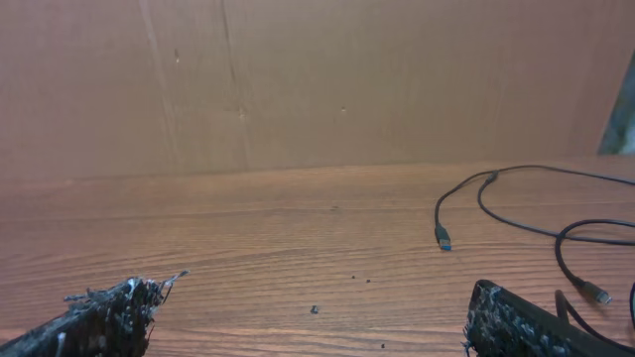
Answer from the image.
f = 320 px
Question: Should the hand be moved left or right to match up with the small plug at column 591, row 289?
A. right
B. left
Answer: A

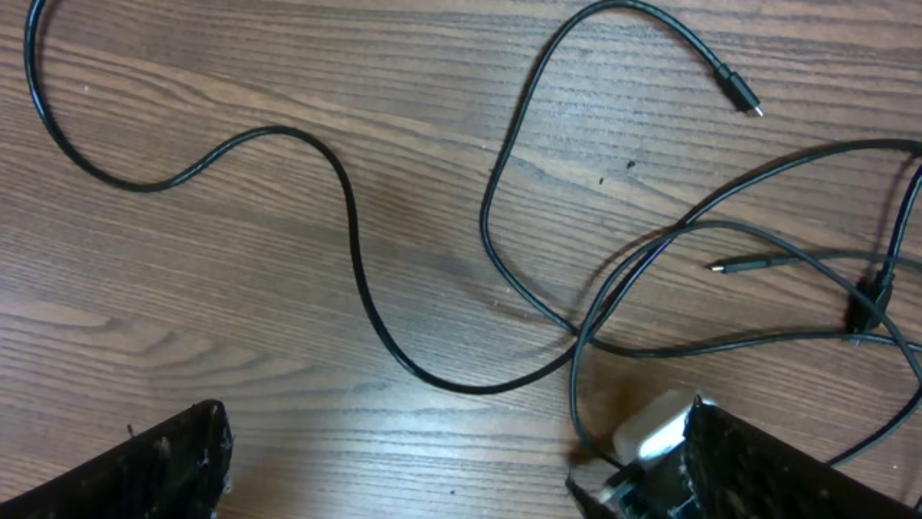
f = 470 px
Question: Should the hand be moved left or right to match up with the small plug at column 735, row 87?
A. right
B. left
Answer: A

